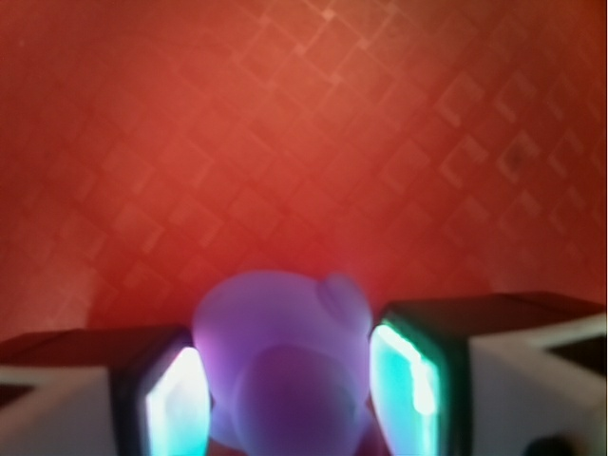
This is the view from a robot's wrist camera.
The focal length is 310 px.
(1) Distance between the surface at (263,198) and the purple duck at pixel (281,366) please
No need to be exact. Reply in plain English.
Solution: In the real scene, the surface at (263,198) and the purple duck at pixel (281,366) are separated by 3 cm, point to point.
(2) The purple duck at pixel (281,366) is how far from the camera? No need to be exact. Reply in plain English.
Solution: The camera is separated from the purple duck at pixel (281,366) by 6 cm.
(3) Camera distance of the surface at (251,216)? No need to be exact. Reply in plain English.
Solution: The estimated depth of the surface at (251,216) from the camera is 6 cm.
